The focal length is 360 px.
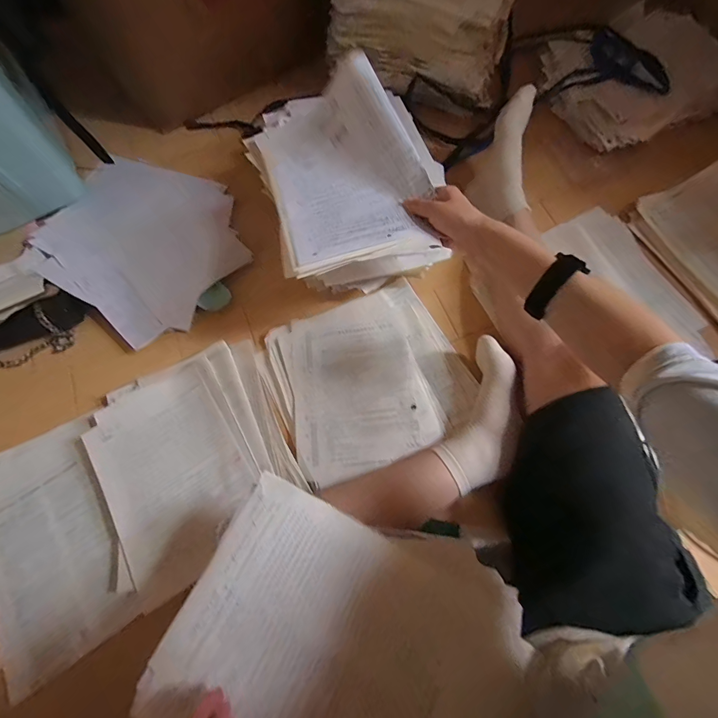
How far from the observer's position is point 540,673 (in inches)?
13.38

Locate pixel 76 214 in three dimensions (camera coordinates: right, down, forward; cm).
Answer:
(-53.4, -27.3, 68.9)

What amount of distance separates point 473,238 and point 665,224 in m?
0.48

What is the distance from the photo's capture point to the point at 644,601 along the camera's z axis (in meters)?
0.39

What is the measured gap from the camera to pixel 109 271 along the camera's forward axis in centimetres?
64.7

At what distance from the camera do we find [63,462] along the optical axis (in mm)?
577

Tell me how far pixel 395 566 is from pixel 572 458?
25.5 centimetres

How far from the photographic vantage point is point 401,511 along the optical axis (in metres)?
0.49

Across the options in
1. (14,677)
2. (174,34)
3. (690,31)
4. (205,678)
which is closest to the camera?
(205,678)

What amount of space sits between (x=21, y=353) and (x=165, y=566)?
447 mm

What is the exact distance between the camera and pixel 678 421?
263 millimetres

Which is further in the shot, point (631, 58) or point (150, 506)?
point (631, 58)

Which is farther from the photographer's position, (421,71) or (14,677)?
(421,71)

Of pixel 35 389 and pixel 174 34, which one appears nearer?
pixel 35 389

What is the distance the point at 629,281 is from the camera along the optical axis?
2.037ft

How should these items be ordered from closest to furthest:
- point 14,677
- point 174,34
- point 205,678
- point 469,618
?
point 205,678 → point 469,618 → point 14,677 → point 174,34

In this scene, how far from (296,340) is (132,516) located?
1.127 feet

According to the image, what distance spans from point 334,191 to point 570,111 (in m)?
0.60

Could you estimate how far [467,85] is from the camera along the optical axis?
69.2 centimetres

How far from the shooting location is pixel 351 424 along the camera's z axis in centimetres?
56.2

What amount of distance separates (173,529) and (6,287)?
1.582 ft

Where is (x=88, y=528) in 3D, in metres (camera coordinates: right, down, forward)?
(-0.398, 0.249, 0.538)

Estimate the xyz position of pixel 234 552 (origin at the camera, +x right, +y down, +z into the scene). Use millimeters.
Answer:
(-129, 200, 377)
